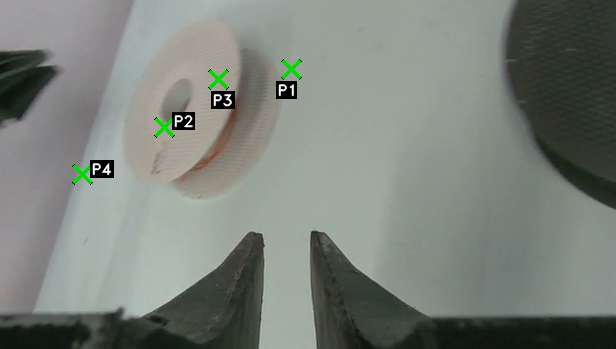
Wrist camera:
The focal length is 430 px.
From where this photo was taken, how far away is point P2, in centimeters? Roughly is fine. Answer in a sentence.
The range from the camera to point P2 is 48 cm.

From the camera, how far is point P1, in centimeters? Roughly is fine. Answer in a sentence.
The camera sees point P1 at a depth of 49 cm.

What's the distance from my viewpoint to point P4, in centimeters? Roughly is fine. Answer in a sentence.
In this image, the depth of point P4 is roughly 71 cm.

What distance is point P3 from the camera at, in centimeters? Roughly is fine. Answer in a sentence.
The depth of point P3 is 45 cm.

